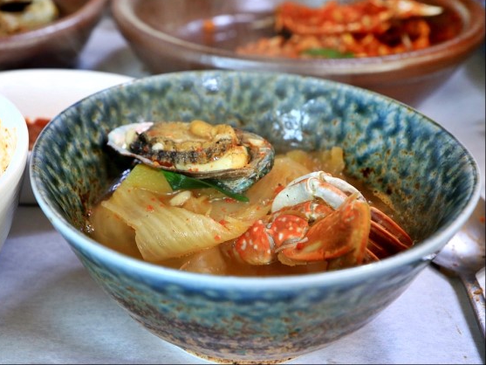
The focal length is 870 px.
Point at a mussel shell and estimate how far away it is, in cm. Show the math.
Pixel: (217, 175)
Edge pixels: (107, 142), (270, 168)
Span in pixels = sqrt((270 - 107)^2 + (168 - 142)^2) = 165 px
Real span: about 6.5 cm
Distance from the camera = focal length * real span / span in pixels = 870 * 6.5 / 165 = 34.3 cm
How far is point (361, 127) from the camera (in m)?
0.364
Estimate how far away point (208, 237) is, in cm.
32.2
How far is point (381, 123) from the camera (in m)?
0.357
